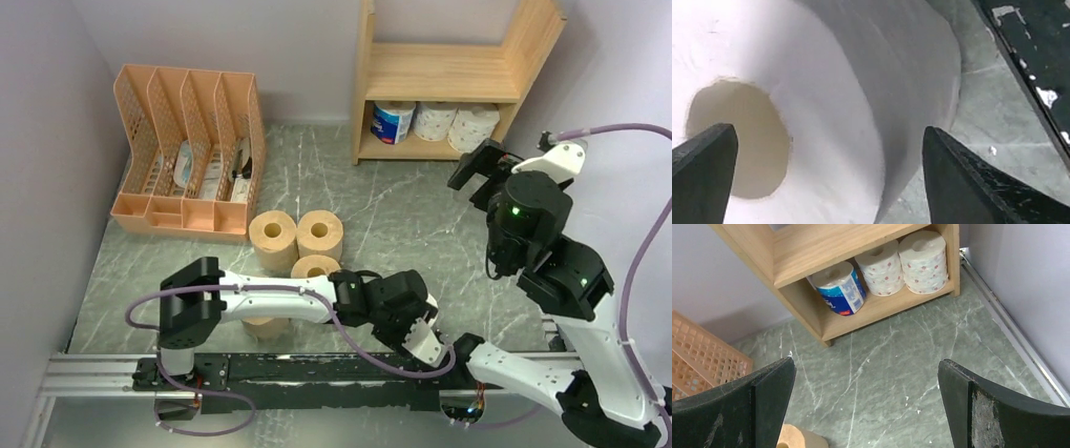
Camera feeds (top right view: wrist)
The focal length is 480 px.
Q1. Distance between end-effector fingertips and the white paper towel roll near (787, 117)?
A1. approx. 2.1 centimeters

